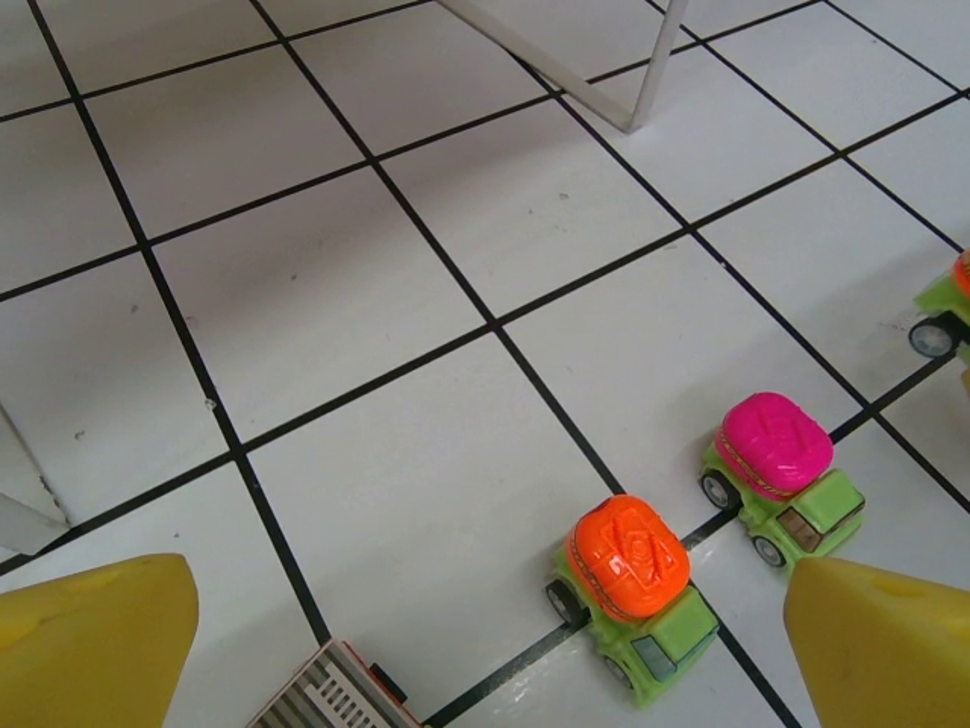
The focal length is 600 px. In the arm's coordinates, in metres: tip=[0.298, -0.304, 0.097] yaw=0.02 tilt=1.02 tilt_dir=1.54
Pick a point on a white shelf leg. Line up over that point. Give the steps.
White shelf leg: pixel (655, 69)
Spot straight below the gripper: (461, 652)
Error right in the image ~ 0.078 m
Error up in the image ~ 0.226 m
Image right, in the arm's axes = (cos(yaw), sin(yaw)) = (cos(0.02), sin(0.02)) = (1.000, 0.020)
Image up, in the arm's axes = (-sin(yaw), cos(yaw)) = (-0.020, 1.000)
Move = error right * image right + error up * image up = 0.078 * (1.000, 0.020) + 0.226 * (-0.020, 1.000) = (0.073, 0.228) m
Target = tip + move = (0.298, -0.304) + (0.073, 0.228) = (0.371, -0.076) m
Length of the move = sqrt(0.073**2 + 0.228**2) = 0.239 m
Already lined up (within 0.02 m)? 0.239 >= 0.02, so no
